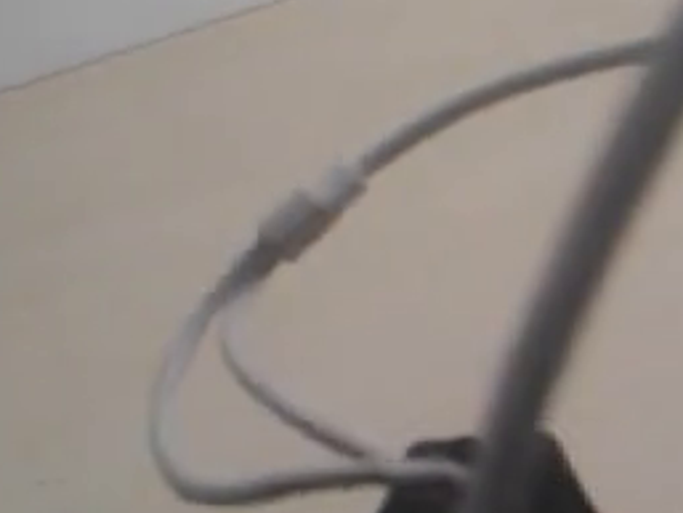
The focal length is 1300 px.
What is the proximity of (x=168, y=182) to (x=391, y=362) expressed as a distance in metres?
0.145

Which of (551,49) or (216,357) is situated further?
(551,49)

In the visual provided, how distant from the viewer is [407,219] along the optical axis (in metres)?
0.546

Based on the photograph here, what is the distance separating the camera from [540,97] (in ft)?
1.909

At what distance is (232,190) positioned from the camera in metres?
0.573

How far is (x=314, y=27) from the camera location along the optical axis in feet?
2.089

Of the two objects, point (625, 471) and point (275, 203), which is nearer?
point (625, 471)

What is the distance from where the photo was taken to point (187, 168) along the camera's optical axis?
0.586 meters

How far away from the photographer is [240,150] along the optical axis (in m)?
0.588

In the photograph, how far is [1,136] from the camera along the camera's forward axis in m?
0.617

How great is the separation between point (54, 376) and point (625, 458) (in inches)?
8.69

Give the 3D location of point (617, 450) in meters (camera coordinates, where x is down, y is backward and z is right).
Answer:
(0.069, -0.459, 0.098)

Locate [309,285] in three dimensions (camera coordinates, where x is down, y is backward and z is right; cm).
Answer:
(1.2, -53.1, -1.3)

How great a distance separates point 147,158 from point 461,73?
147 millimetres

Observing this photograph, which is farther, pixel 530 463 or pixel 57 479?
pixel 57 479

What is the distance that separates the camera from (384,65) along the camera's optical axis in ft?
2.003

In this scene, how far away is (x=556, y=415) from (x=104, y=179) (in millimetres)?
234

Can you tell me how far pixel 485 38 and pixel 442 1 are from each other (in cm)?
3.6

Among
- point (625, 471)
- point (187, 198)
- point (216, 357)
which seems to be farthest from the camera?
point (187, 198)

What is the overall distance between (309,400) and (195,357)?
4.8 cm

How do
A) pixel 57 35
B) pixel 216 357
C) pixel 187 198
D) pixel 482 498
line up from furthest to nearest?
1. pixel 57 35
2. pixel 187 198
3. pixel 216 357
4. pixel 482 498

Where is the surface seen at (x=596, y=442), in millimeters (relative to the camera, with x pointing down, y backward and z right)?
(66, -463, 91)

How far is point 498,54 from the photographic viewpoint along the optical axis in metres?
0.604
